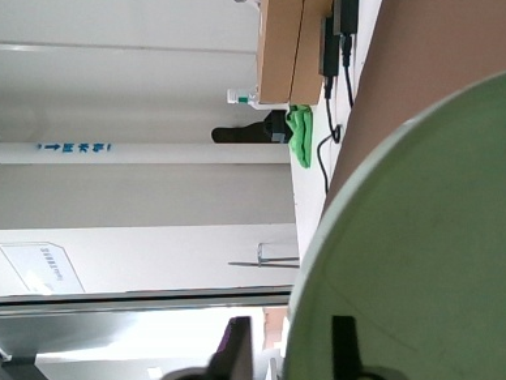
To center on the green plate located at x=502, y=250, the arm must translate right.
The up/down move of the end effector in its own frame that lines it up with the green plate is 1.0 in up.
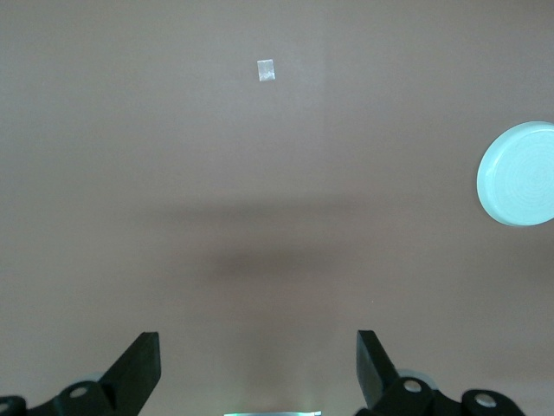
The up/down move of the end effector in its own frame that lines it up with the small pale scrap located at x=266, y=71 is 9.7 in up.
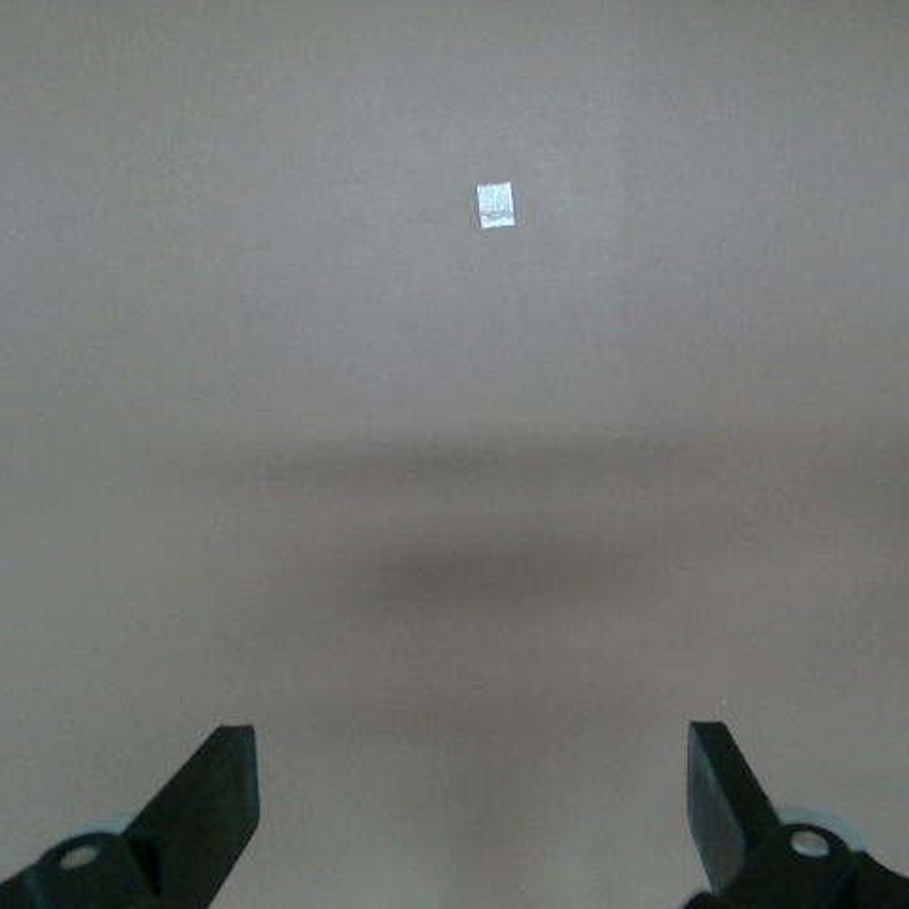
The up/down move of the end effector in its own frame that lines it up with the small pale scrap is 8.6 in up.
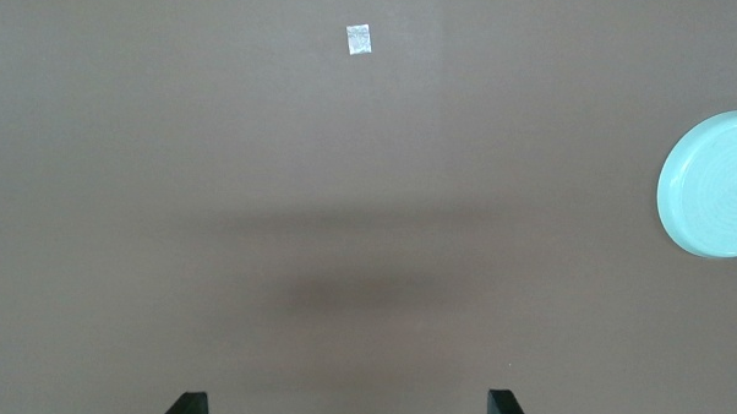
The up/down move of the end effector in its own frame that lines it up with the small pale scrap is 8.9 in up.
